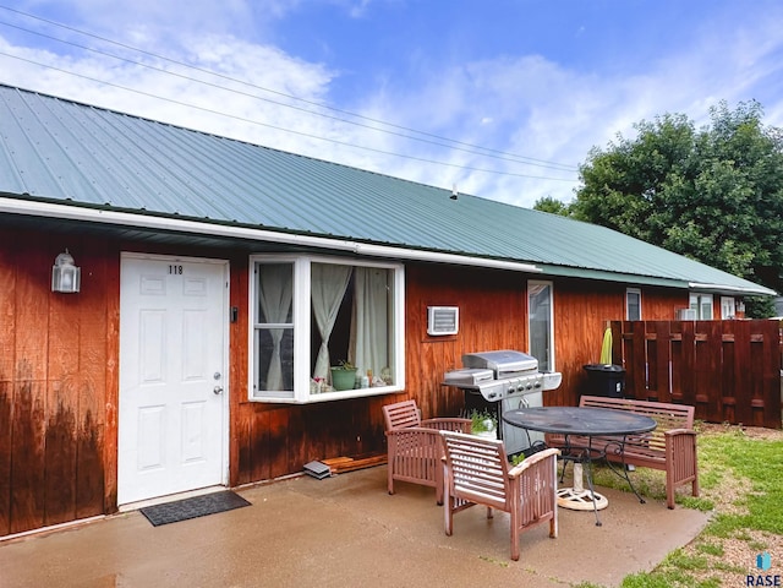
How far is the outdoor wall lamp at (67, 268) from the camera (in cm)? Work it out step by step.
Edges: (66, 249), (66, 293)
Actual size ≈ 32.4 cm
Size in the image = 293 - 249 = 44 px
Focal length ≈ 530 px
Distance = focal length * actual size / size in the image = 530 * 32.4 / 44 = 390.3 cm
